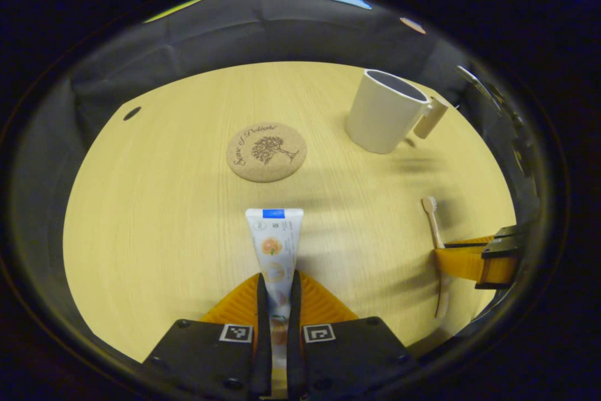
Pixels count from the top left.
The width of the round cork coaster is 4 inches.
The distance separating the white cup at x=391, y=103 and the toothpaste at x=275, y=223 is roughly 7 inches.
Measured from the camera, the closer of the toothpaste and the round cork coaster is the toothpaste.
